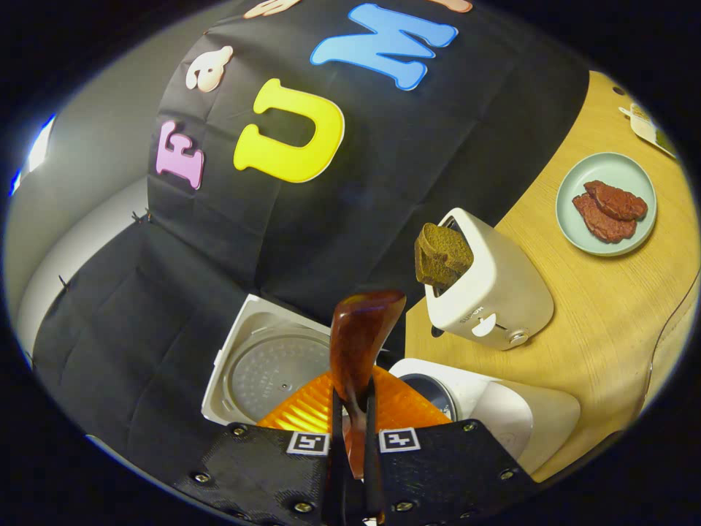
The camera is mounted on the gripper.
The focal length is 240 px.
From the camera's viewpoint, the farther of the toaster at (491, 289) and the point at (301, 275) is the point at (301, 275).
In camera coordinates, the point at (474, 224) has a depth of 31 cm.
In camera coordinates, the point at (361, 177) has a depth of 55 cm.
The distance between the lens and the point at (475, 275) is 25 cm.
Comparing the point at (177, 153) and the point at (449, 157), the more distant object is the point at (177, 153).
In camera coordinates, the point at (326, 104) has a depth of 44 cm.
Between the point at (301, 275) and the toaster at (491, 289), the distance is 63 cm.
